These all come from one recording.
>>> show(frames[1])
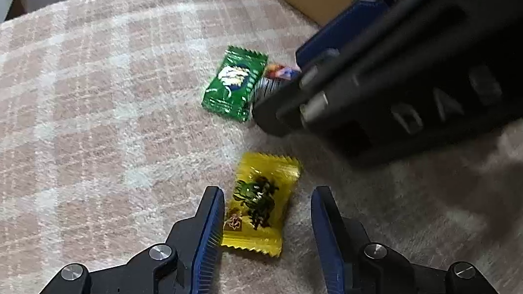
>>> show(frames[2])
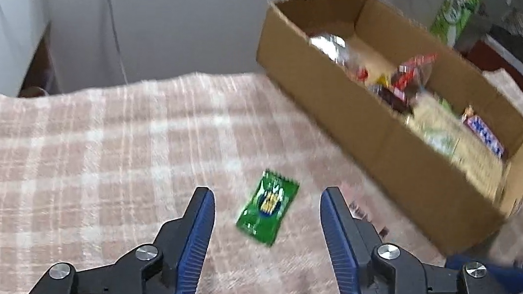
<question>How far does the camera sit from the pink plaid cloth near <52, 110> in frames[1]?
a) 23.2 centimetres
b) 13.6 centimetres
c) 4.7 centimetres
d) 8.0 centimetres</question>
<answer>b</answer>
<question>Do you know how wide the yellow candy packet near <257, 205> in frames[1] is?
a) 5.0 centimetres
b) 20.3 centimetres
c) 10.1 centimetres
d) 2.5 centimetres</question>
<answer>d</answer>
